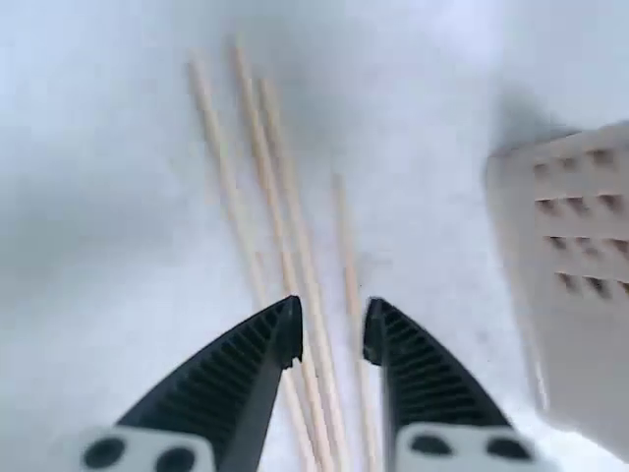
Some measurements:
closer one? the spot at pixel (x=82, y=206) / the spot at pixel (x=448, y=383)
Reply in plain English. The spot at pixel (x=448, y=383) is nearer the lens.
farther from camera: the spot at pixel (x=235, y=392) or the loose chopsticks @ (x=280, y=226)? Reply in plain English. Farther: the loose chopsticks @ (x=280, y=226)
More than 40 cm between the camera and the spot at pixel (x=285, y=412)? No
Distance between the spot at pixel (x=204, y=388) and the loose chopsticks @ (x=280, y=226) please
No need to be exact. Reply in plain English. About 12 cm apart.
